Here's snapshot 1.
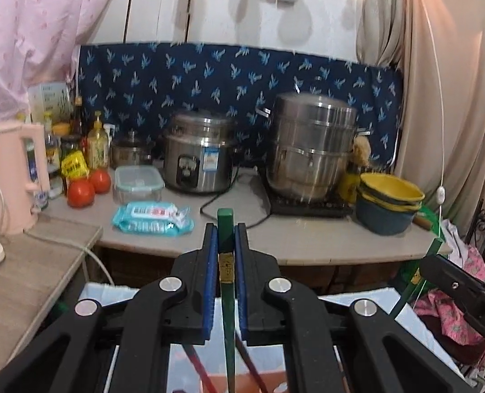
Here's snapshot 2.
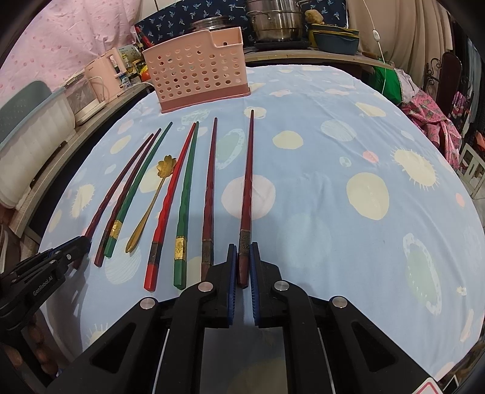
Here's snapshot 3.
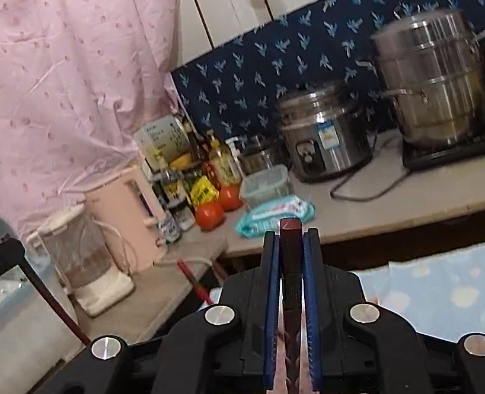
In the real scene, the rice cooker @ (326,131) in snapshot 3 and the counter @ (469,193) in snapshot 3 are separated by 446 millimetres, point to point.
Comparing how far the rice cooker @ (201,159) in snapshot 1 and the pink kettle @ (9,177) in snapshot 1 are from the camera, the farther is the rice cooker.
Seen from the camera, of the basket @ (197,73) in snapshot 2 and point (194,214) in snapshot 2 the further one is the basket @ (197,73) in snapshot 2.
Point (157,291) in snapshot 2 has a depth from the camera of 115 millimetres.
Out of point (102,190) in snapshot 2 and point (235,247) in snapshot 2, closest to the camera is point (235,247) in snapshot 2.
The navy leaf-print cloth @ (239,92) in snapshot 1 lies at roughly 1040 millimetres from the camera.
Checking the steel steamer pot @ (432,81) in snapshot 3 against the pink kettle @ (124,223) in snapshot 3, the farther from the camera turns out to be the pink kettle.
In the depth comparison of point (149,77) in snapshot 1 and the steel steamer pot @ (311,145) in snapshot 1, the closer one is the steel steamer pot @ (311,145) in snapshot 1.
